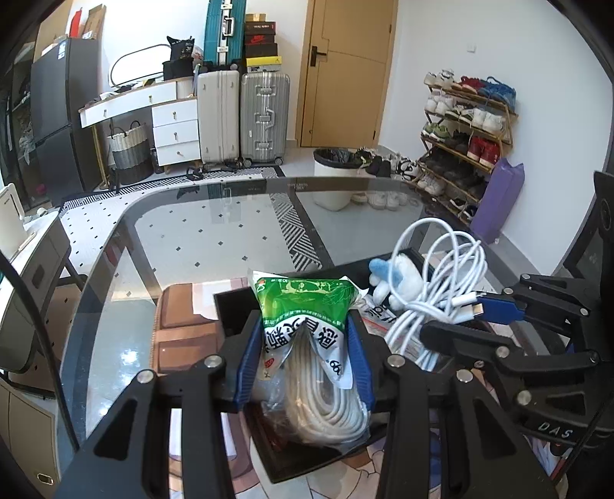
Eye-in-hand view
1. Looking at this photo, what's the depth of the spot at 155,121, in mm? No need to be exact.
About 1234 mm.
2. Where in the image do you see a brown box, and how far from the camera (in mm)? Don't guess: give "none" if it isn't shown.
184,330, 197 mm
3. Could you figure out which of the spot at 339,440 and the spot at 271,174 is farther away?
The spot at 271,174.
4. Point to a black tray. Don't guess: give "none" if it isn't shown.
238,307
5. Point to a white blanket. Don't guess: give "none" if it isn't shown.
none
